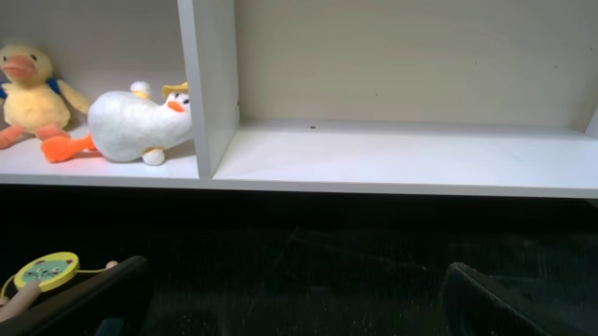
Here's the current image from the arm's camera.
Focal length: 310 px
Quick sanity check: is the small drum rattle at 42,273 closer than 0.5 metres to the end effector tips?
yes
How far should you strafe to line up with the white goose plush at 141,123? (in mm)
Probably 167 millimetres left.
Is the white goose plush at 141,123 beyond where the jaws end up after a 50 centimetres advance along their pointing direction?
no
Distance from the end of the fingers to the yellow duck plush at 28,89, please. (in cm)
That's about 44.3 centimetres.
